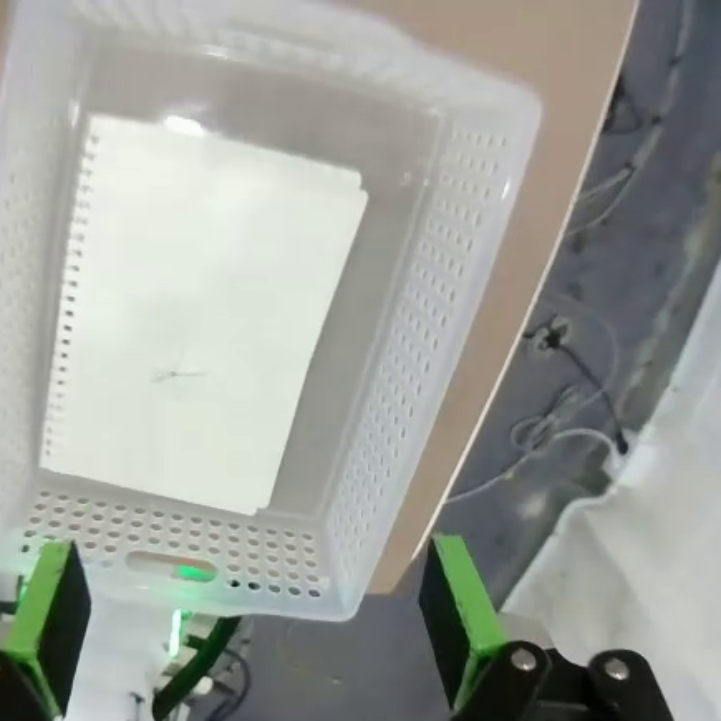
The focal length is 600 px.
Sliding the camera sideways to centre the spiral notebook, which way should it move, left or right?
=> left
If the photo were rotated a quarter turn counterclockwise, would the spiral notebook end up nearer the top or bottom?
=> bottom
